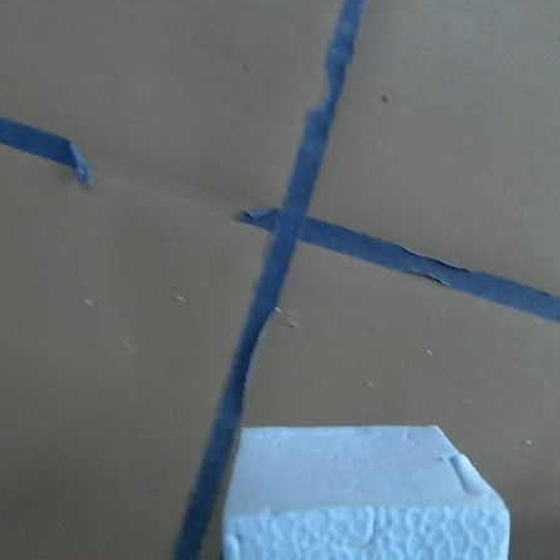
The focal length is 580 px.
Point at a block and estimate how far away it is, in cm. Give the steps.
Location: (298, 474)
Opposite edges: (228, 493), (494, 493)
Size in the image = 494 − 228 = 266 px
Real size ≈ 5.3 cm
Distance from the camera = focal length × real size ÷ size in the image = 580 × 5.3 ÷ 266 = 11.6 cm
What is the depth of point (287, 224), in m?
0.226
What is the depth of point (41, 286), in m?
0.225
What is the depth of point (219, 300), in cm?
22.6
